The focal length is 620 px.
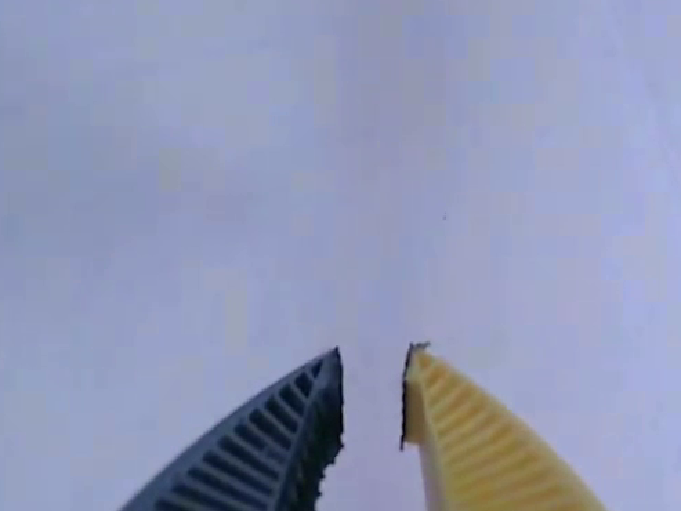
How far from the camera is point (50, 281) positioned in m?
0.211

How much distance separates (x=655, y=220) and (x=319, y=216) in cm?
11.1

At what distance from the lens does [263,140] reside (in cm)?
21.2

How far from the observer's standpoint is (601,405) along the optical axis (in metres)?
0.193

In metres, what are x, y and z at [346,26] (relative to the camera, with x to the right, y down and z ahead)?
(0.002, -0.079, 0.216)

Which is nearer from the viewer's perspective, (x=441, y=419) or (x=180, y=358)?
(x=441, y=419)

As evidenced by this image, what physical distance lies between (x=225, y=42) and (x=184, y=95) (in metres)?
0.023

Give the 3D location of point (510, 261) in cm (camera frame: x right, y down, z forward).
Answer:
(5.6, 0.2, 20.1)

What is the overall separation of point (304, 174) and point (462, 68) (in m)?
0.065

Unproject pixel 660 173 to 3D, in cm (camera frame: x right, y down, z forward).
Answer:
(10.7, -2.7, 20.2)

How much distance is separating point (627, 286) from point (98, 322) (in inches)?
6.77

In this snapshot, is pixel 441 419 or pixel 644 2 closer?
pixel 441 419

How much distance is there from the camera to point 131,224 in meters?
0.212

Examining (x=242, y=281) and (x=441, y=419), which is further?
(x=242, y=281)

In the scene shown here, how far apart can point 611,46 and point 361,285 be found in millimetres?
119

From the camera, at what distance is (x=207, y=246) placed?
20.9 cm

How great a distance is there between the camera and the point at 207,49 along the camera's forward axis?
21.8cm

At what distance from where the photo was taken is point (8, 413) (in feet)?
0.678

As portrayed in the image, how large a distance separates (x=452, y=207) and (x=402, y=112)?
0.121 ft

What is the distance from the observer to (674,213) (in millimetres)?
200

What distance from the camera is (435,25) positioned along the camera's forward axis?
0.214 m
